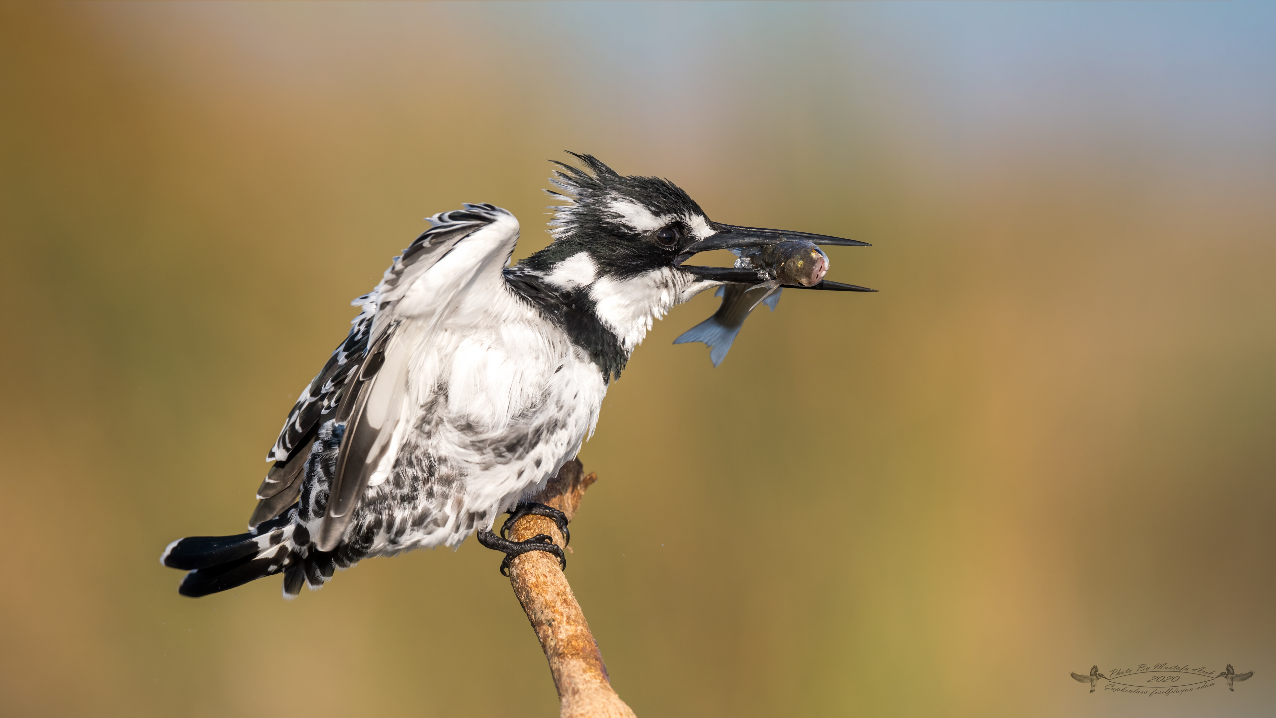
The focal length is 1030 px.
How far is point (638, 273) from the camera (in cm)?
33.2
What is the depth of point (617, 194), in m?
0.334
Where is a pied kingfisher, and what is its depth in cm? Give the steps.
Position in the image: (472, 378)
Endpoints: (181, 593), (692, 199)
Size in the image = √((692 − 181)² + (593 − 199)²) = 645 px
Physical size ≈ 19.5 cm
Distance from the camera = focal length × physical size ÷ size in the image = 1030 × 19.5 ÷ 645 = 31.1 cm
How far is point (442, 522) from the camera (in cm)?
31.2
